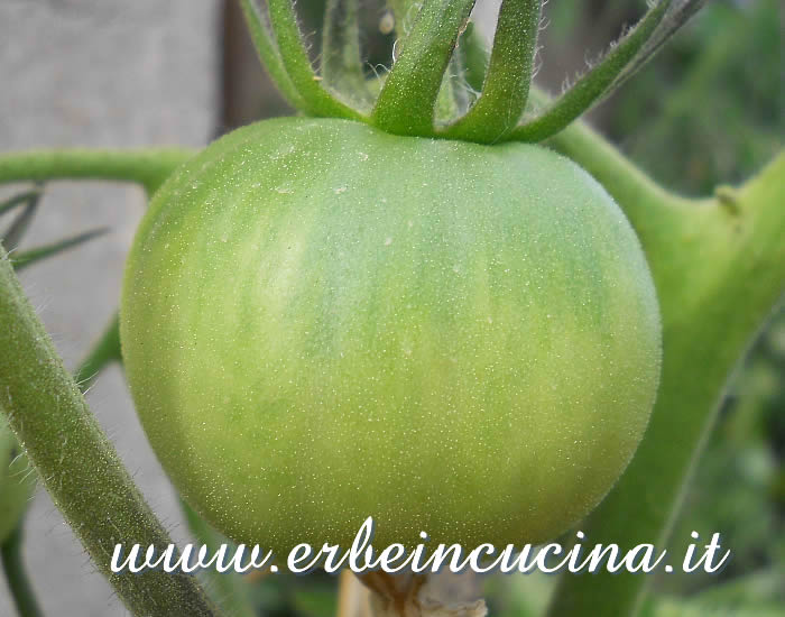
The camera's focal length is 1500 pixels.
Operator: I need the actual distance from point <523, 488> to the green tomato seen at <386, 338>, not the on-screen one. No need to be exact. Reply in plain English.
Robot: 2 cm or so.
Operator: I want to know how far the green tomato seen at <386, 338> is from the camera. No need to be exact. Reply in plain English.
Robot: Its depth is about 15 cm.
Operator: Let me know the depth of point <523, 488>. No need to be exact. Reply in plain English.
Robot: Somewhere near 15 cm.
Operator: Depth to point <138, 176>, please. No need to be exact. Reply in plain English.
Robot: Looks like 21 cm.
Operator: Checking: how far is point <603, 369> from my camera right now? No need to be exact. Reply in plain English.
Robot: Approximately 15 cm.
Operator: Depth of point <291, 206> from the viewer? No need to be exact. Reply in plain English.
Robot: Close to 15 cm.
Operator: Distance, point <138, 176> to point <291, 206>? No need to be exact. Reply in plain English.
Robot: Just about 6 cm.
